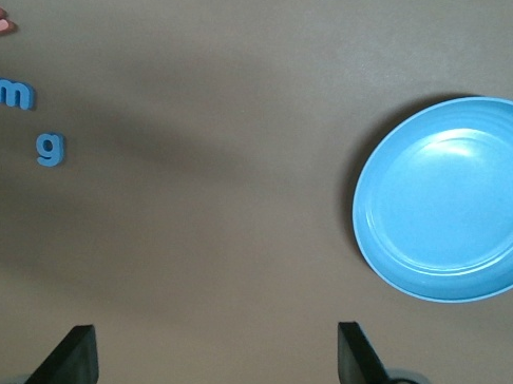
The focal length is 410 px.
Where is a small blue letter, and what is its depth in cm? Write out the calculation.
Position in the image: (51, 141)
Edge pixels: (50, 133), (50, 166)
Apparent size = 166 − 133 = 33 px
Physical size ≈ 3.2 cm
Distance = focal length × physical size ÷ apparent size = 410 × 3.2 ÷ 33 = 39.8 cm
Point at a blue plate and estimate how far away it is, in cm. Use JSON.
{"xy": [467, 199], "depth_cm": 38.4}
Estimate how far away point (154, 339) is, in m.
0.457
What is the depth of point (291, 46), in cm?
36.1
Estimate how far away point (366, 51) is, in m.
0.358
